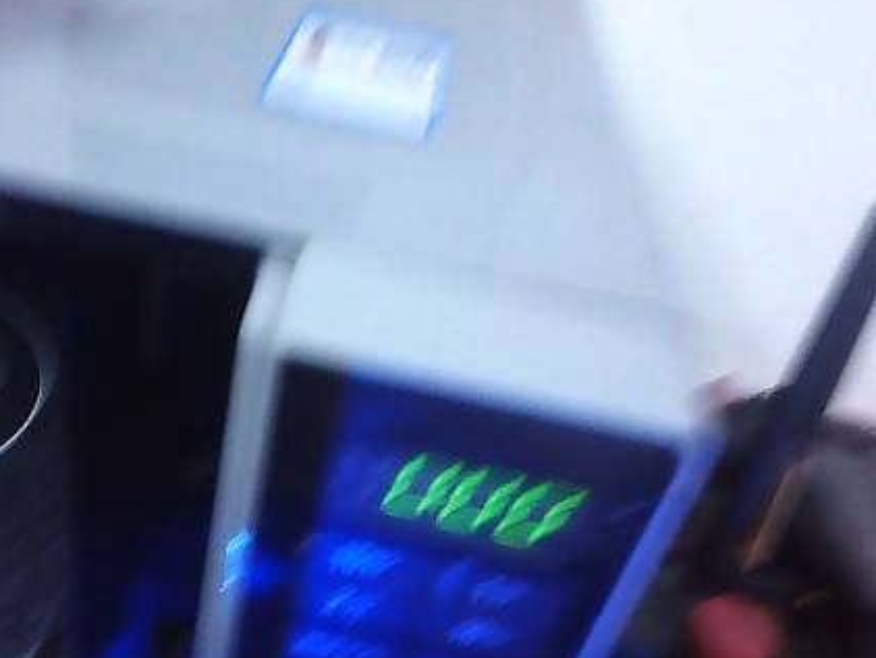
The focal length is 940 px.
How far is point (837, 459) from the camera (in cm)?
44.9
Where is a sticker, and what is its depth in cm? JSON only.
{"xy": [349, 69], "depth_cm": 25.5}
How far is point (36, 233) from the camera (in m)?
0.188
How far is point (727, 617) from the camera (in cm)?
36.7
